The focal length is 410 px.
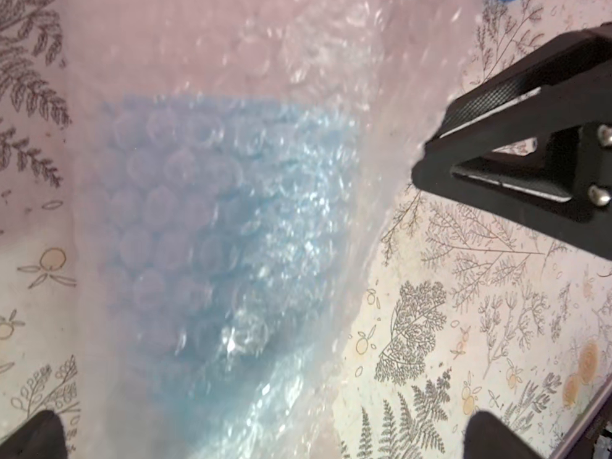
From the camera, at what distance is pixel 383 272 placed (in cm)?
24.9

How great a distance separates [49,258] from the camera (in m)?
0.145

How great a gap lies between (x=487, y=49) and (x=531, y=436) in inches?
11.32

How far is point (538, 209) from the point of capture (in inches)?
6.09

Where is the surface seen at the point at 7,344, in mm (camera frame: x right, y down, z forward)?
(-105, 37, 141)

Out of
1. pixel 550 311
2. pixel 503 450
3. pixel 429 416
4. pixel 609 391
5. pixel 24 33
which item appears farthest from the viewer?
pixel 609 391

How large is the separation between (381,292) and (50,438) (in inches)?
7.45

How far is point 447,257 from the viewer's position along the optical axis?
0.284 metres

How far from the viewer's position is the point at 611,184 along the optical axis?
0.140m

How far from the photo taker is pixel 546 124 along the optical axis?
0.457 ft

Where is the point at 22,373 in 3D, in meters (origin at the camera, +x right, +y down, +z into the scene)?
(-0.101, 0.048, 0.145)

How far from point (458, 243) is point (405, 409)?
0.105 meters

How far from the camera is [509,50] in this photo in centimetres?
30.2

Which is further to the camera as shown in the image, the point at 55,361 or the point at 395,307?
the point at 395,307

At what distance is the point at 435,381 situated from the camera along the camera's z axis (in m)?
0.286

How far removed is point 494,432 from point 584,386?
0.407m

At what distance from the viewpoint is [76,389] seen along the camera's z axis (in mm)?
156

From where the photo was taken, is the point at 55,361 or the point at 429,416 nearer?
the point at 55,361

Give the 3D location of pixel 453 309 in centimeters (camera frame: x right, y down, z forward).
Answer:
(9.7, 4.8, 29.1)

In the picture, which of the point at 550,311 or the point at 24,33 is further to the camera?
the point at 550,311

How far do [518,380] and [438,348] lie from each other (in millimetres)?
107

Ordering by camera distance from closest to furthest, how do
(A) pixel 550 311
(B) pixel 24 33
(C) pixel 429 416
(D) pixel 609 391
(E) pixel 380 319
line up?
(B) pixel 24 33 → (E) pixel 380 319 → (C) pixel 429 416 → (A) pixel 550 311 → (D) pixel 609 391

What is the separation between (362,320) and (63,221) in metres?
0.161
